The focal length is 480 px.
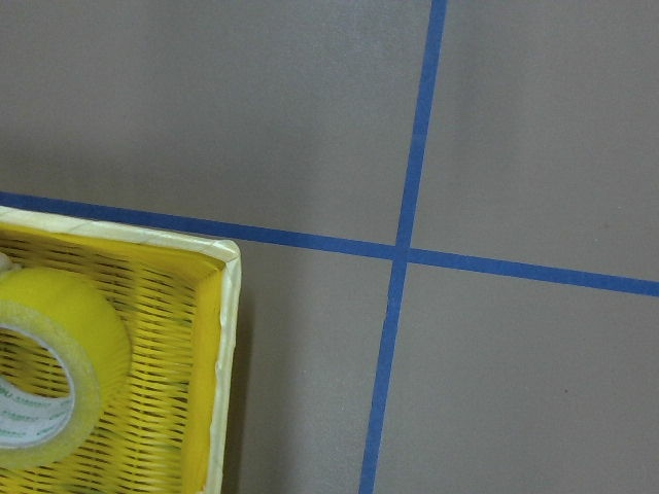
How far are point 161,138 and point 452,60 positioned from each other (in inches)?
8.04

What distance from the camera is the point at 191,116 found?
0.325 m

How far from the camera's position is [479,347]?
1.071ft

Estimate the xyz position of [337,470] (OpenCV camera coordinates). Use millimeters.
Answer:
(5, 158, 332)

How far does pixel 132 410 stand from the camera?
326 millimetres

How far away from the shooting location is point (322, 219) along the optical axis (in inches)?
12.78

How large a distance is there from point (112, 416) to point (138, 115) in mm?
208

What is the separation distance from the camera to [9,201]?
333mm

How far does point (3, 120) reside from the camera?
1.082 ft

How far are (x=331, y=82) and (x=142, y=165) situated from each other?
0.463ft

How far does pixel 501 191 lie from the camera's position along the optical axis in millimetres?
320

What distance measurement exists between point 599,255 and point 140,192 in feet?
1.038

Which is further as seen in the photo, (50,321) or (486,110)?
(486,110)

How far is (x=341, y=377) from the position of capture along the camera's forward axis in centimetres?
32.9

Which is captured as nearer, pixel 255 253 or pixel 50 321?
pixel 50 321

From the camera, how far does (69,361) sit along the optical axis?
0.273 metres

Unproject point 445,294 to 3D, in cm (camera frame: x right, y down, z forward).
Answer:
(7.9, 3.4, 32.5)

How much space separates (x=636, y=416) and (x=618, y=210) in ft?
0.467

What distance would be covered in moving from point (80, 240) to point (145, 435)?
0.145 metres

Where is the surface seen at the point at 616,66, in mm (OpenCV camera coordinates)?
(190, -119, 313)
